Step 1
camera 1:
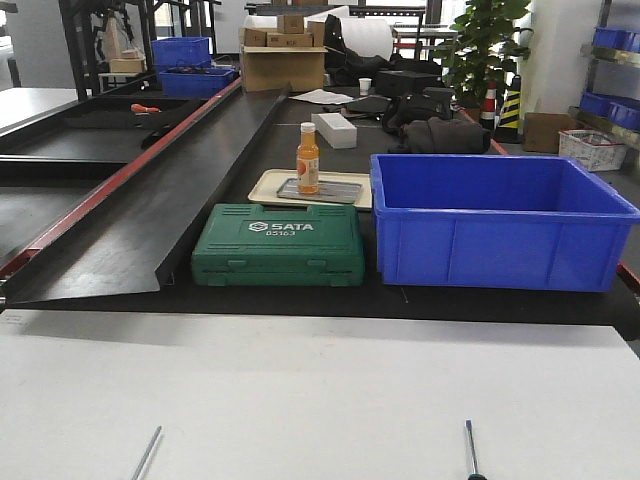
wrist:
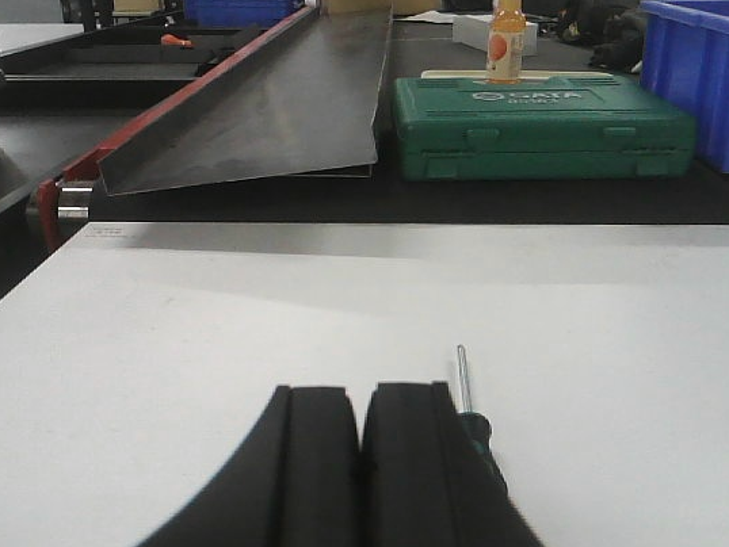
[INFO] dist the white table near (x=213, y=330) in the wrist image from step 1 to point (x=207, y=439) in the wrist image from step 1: 136 mm
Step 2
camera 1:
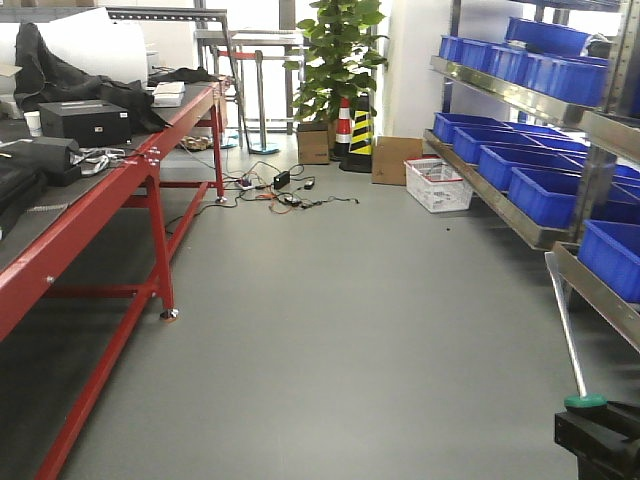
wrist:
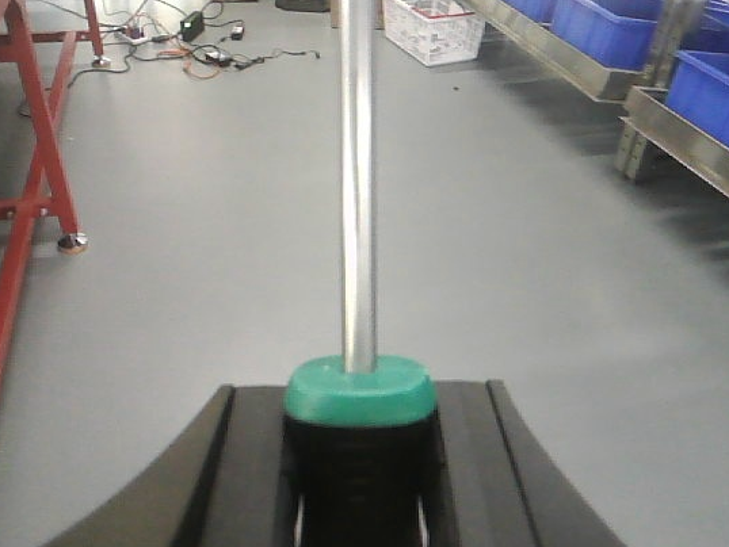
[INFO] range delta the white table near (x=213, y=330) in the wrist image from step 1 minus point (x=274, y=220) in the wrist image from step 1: -223 mm
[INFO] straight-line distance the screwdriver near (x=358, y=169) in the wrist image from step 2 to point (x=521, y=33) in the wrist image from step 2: 2664 mm
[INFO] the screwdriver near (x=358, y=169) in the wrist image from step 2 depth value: 101 mm
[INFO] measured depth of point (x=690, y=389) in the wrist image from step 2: 1579 mm
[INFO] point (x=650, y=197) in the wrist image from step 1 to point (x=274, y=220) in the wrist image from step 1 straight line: 441 mm
